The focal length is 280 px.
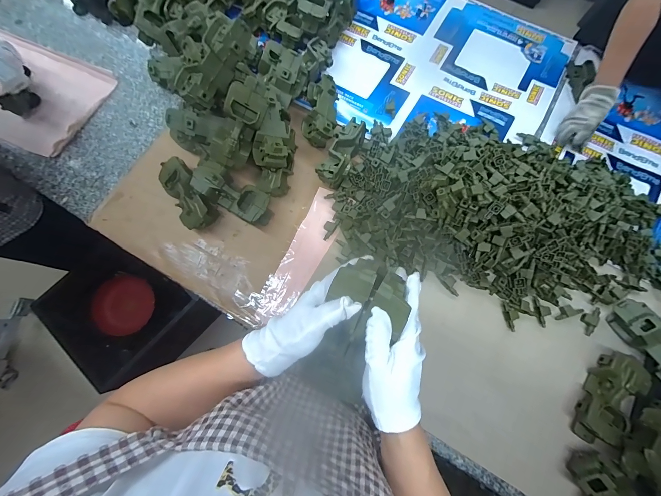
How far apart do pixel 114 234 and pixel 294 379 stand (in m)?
0.594

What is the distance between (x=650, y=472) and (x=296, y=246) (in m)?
0.751

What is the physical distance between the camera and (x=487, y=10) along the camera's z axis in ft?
2.794

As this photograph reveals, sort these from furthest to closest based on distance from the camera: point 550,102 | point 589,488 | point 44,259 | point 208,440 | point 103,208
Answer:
point 44,259, point 550,102, point 103,208, point 589,488, point 208,440

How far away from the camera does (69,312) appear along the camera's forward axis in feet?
3.263

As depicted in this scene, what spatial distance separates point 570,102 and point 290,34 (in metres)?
0.776

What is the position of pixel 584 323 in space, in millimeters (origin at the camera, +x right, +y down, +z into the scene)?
(554, 165, 621)

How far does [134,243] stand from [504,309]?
2.838 ft

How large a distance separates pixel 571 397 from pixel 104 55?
146.8 cm

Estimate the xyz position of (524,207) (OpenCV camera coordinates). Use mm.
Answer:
(380, -79, 558)

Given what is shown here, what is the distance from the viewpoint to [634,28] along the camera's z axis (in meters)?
0.602

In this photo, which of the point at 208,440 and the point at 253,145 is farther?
the point at 253,145

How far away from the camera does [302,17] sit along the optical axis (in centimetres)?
77.4

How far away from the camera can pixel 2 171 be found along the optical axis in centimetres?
70.6

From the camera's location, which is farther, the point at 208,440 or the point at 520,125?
the point at 520,125

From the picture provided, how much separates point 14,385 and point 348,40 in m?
1.820

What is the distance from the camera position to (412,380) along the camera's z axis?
285 millimetres

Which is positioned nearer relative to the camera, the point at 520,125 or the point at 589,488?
the point at 589,488

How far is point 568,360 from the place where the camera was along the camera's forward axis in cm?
59.7

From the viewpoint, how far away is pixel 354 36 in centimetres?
83.7

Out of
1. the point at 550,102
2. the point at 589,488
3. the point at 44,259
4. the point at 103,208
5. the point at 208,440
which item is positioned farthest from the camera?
the point at 44,259

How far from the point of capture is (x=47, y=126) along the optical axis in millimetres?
759

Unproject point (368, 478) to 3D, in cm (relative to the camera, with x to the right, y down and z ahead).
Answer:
(3.3, 20.4, 25.2)
